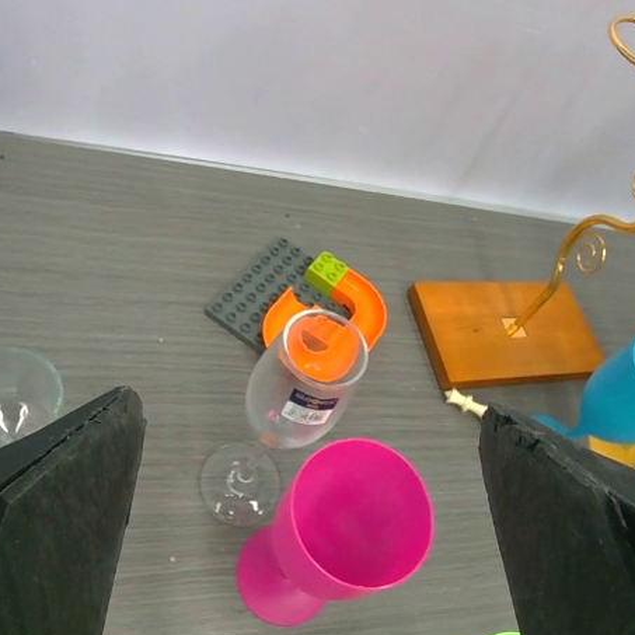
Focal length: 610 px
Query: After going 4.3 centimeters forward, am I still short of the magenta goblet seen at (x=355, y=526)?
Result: yes
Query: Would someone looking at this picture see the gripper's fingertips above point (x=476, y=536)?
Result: yes
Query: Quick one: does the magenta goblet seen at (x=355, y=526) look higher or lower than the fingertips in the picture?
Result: lower
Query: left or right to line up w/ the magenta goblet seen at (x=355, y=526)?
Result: right
